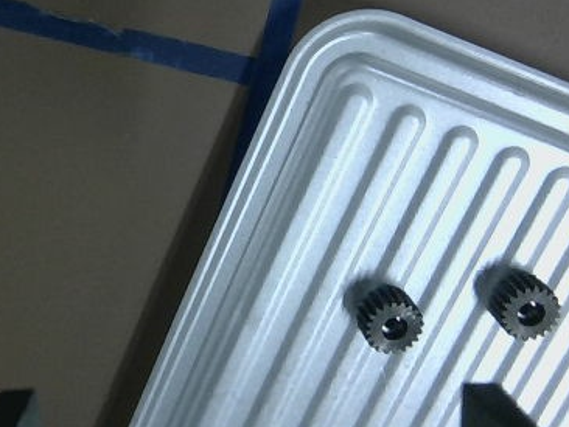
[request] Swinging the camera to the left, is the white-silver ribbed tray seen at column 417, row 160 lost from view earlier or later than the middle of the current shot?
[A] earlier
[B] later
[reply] [A] earlier
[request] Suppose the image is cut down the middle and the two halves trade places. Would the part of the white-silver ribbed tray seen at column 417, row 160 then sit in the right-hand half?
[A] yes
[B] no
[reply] [B] no
